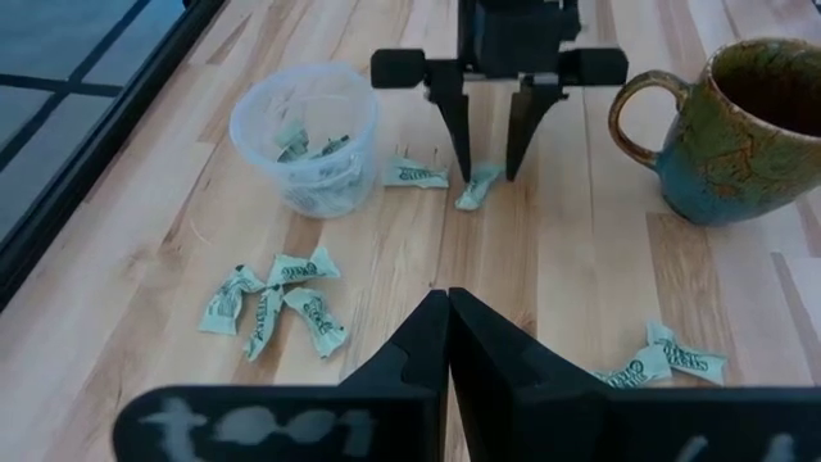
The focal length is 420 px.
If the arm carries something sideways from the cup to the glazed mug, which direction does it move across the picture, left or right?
right
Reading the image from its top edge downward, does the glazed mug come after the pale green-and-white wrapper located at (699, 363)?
no
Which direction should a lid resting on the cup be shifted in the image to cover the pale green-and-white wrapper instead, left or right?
right
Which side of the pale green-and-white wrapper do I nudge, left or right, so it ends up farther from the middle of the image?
left
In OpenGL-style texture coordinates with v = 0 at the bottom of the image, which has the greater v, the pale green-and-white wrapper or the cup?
the cup
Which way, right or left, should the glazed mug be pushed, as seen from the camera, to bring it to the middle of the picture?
left
